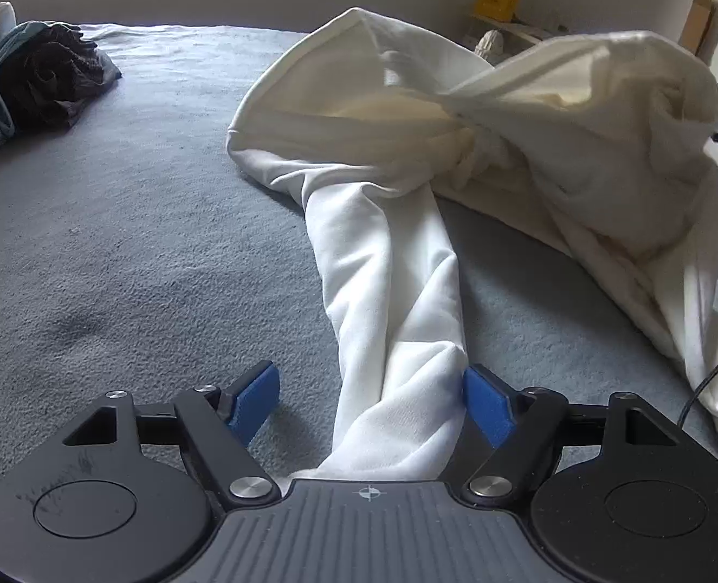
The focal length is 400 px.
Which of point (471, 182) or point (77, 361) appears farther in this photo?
point (471, 182)

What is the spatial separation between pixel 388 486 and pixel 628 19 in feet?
6.93

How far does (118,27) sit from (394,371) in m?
0.76

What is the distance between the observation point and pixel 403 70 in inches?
8.50

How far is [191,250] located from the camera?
20.6 cm

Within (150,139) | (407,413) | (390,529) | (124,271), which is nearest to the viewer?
(390,529)

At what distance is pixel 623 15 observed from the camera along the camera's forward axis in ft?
4.08

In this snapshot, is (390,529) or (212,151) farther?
(212,151)

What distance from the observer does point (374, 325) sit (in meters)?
0.17

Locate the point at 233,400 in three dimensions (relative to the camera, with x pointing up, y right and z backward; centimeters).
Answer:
(-2.9, -3.4, -10.3)

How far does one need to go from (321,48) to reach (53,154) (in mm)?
222

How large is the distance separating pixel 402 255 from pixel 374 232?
19 mm

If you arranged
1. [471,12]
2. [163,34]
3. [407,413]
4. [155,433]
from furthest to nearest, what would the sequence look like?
[471,12] > [163,34] > [407,413] > [155,433]

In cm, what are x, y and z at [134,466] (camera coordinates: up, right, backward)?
(-3.3, -4.2, -6.2)

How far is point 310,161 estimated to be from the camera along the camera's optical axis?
256mm

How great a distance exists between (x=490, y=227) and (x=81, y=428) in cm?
28.9

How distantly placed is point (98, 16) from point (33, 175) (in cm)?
123.7

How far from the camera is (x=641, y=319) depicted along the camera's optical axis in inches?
10.05

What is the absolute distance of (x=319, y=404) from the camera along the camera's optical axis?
0.16 metres

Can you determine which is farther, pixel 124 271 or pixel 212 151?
pixel 212 151

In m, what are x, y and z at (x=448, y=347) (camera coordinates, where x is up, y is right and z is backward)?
(-0.021, 0.033, -0.149)

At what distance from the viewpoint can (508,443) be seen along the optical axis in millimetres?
75

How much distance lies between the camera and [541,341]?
0.740 feet
